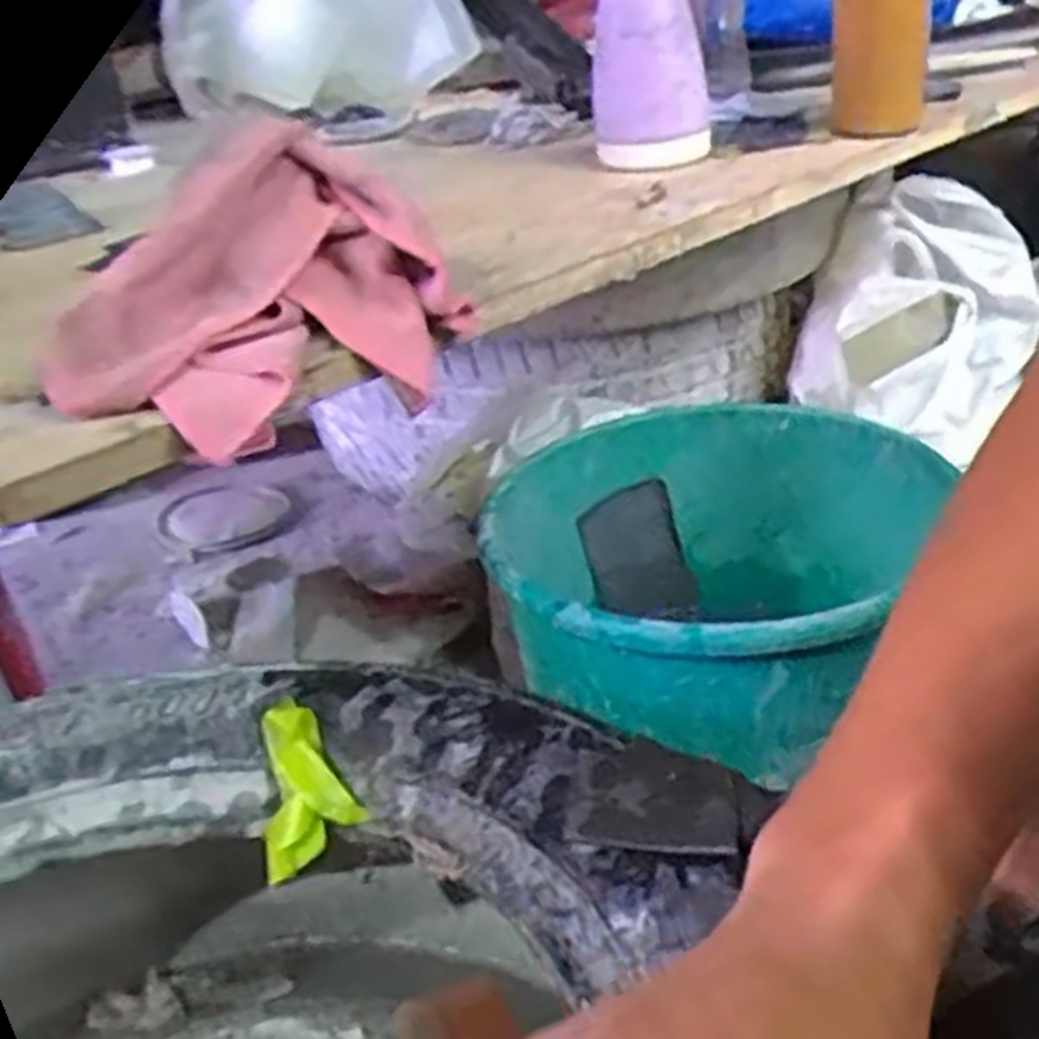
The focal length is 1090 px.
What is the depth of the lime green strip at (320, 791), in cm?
52.2
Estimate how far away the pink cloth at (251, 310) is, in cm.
51.7
